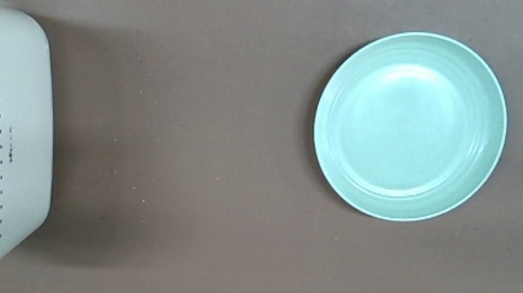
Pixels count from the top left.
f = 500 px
Please work out how wide the green plate is. Report lengths in m. Just the number.
0.201
I want to know how far the green plate is from the camera. Report lengths in m. Just the number.
0.536
